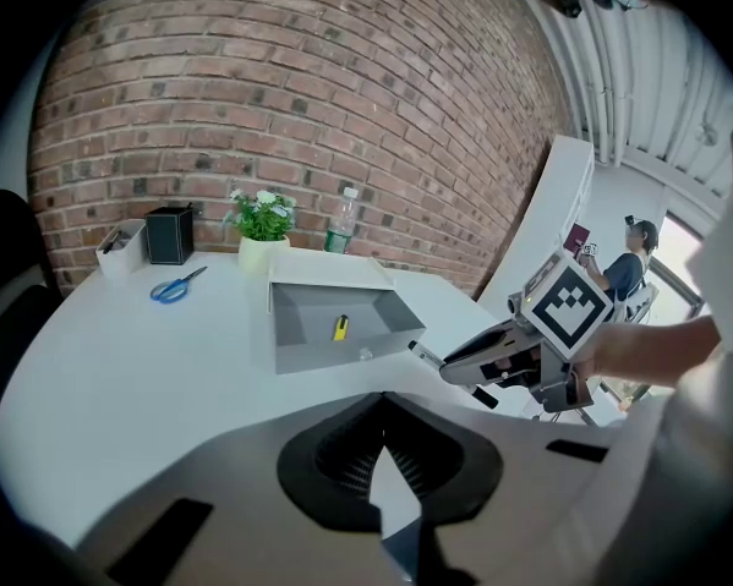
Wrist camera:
Question: Estimate depth: the potted plant near column 263, row 225. Use centimetres.
Answer: 36.5

Question: How far off is the potted plant near column 263, row 225 from the point at column 507, row 381? Use centimetres.
Answer: 51.0

Question: Depth-wise, which is further back, the point at column 507, row 381 or the point at column 230, row 334?
Answer: point at column 230, row 334

Question: Checking: how far is the point at column 514, row 213 from my camera right now? Use centimetres.
Answer: 96.0

Question: Can you tell me whether the point at column 332, row 379 or the point at column 475, row 169 is closer to the camera?
Answer: point at column 332, row 379

